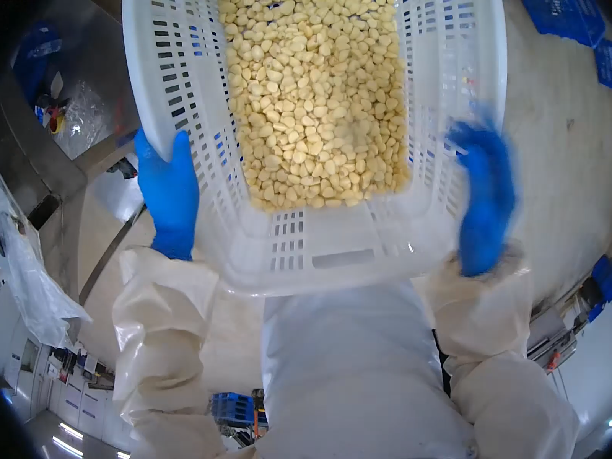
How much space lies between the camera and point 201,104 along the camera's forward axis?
0.951 ft

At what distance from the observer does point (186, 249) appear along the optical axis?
0.226 metres

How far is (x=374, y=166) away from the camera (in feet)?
1.491

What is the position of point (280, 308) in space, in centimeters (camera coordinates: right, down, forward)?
(-5.2, 15.5, 44.6)

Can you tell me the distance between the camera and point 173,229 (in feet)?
0.700

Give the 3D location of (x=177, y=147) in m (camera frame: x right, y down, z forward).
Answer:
(-0.143, -0.090, 0.220)

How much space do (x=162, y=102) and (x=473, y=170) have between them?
31.4 cm

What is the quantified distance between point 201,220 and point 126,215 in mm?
946

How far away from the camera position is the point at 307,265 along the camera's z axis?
0.387 metres

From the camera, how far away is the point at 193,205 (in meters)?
0.231

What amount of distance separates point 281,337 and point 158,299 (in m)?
0.278

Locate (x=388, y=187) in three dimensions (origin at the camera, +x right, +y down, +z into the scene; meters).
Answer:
(0.180, -0.094, 0.489)

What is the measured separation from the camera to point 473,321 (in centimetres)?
19.7

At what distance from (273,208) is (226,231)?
161 millimetres

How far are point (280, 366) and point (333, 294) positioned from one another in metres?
0.176

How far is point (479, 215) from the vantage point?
0.154 meters

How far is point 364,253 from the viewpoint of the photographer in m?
0.388
